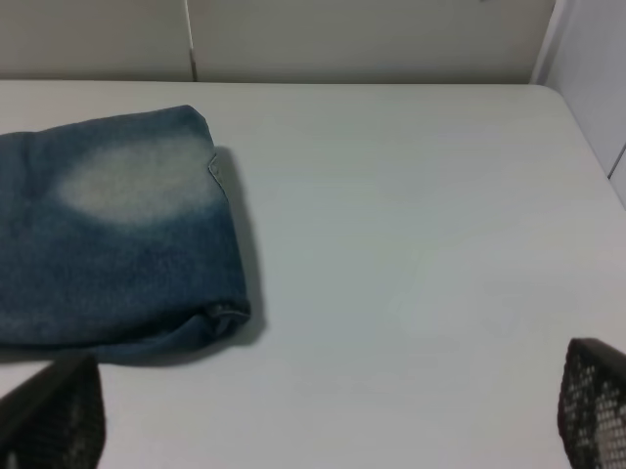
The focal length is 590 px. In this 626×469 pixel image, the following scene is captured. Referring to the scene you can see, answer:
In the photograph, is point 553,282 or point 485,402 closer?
point 485,402

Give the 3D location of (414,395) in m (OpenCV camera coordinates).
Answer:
(0.068, 0.111, 0.415)

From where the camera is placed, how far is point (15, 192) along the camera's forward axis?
18.71 inches

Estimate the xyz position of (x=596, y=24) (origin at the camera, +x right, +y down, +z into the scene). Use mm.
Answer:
(287, -216, 616)

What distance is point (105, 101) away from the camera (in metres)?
0.638

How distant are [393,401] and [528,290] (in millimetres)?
154

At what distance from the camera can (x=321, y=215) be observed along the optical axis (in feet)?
1.750

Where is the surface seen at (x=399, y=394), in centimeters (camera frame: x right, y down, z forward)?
(5.8, 11.0, 41.5)

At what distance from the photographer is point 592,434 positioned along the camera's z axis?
101 millimetres

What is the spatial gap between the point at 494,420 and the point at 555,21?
48.0cm

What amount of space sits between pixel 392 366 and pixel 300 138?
274 mm

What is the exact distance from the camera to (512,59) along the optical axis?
709mm

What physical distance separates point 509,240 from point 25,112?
492mm

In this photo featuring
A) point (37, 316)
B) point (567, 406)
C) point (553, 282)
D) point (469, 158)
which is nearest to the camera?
point (567, 406)

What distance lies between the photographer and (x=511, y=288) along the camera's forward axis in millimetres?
483

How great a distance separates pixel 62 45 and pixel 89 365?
639 millimetres

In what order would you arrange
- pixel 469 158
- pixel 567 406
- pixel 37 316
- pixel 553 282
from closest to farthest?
1. pixel 567 406
2. pixel 37 316
3. pixel 553 282
4. pixel 469 158

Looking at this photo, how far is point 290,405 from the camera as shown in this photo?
407mm

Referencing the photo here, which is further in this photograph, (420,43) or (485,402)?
(420,43)

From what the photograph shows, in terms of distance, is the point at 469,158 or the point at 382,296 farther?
the point at 469,158

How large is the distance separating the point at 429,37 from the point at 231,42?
224 millimetres

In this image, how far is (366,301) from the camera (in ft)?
1.538

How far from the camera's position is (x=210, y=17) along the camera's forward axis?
2.115 ft
